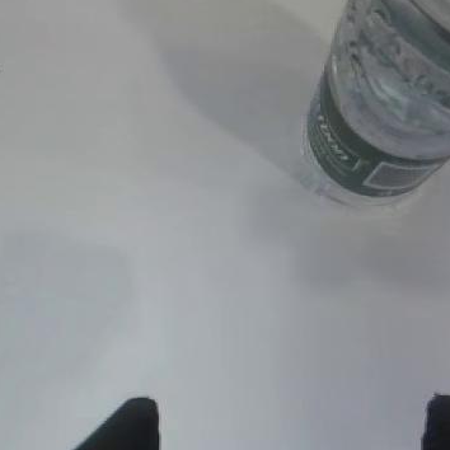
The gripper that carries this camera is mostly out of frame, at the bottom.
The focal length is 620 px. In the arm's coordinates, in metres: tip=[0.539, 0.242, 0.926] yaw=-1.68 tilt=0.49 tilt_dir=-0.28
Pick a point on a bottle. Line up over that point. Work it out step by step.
Bottle: pixel (425, 68)
Where the gripper would land: (256, 392)
Gap right in the image ≈ 0.035 m
Gap up in the image ≈ 0.089 m
Image right, in the arm's axes = (cos(yaw), sin(yaw)) = (cos(-1.68), sin(-1.68)) = (-0.109, -0.994)
Image up, in the arm's axes = (-sin(yaw), cos(yaw)) = (0.994, -0.109)
Move = gap right × image right + gap up × image up = 0.035 × (-0.109, -0.994) + 0.089 × (0.994, -0.109) = (0.085, -0.044) m
New position = tip + move = (0.539, 0.242) + (0.085, -0.044) = (0.624, 0.198) m
Distance to move = √(0.085² + (-0.044)²) = 0.096 m
Lined up already (within 0.02 m)? 0.096 ≥ 0.02, so no
